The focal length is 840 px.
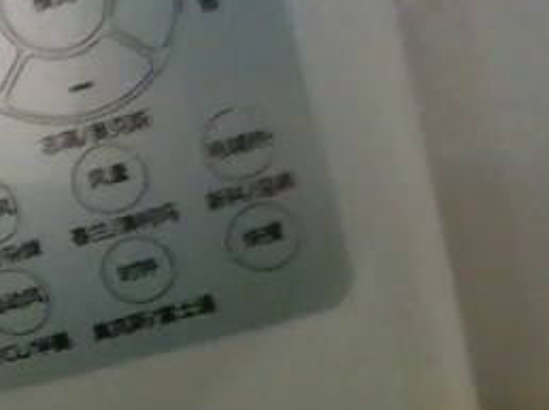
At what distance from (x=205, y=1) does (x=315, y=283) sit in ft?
0.084

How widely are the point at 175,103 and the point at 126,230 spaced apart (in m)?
0.012

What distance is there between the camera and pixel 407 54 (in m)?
0.085

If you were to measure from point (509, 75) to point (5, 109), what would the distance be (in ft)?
0.166

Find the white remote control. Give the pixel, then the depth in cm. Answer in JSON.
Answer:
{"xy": [113, 128], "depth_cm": 6.7}

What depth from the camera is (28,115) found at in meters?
0.066

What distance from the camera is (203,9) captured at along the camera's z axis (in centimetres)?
6.5

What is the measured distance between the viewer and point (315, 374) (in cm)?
7.6

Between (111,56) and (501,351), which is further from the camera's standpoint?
(501,351)

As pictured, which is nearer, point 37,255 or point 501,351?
point 37,255

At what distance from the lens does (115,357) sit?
7.3cm

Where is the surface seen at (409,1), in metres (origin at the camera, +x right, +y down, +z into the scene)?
(0.013, -0.021, 0.084)

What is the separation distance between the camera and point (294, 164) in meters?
0.070

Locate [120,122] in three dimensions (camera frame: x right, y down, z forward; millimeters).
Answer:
(-13, -7, 67)

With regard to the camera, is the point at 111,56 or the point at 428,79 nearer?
the point at 111,56

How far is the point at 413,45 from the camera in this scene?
85 millimetres

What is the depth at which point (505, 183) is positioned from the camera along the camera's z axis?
9.0 centimetres
